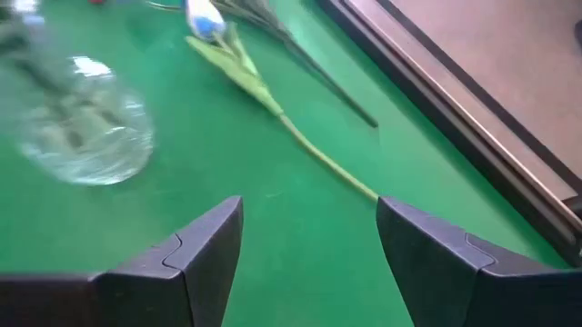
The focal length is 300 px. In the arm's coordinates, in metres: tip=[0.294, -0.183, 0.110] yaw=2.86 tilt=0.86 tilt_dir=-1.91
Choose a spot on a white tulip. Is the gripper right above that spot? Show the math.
White tulip: pixel (238, 70)
Spot straight below the gripper: (294, 263)
Offset right in the picture: about -0.050 m
Offset up in the picture: about 0.161 m
Picture right, in the arm's axes = (cos(yaw), sin(yaw)) = (cos(2.86), sin(2.86)) = (-0.961, 0.278)
Picture up, in the arm's axes = (-sin(yaw), cos(yaw)) = (-0.278, -0.961)
Move = offset right * picture right + offset up * picture up = -0.050 * (-0.961, 0.278) + 0.161 * (-0.278, -0.961) = (0.003, -0.169) m
Target = tip + move = (0.294, -0.183) + (0.003, -0.169) = (0.297, -0.352) m
Distance to move = sqrt(0.003^2 + (-0.169)^2) = 0.169 m
Lined up (within 0.02 m)? 0.169 >= 0.02, so no
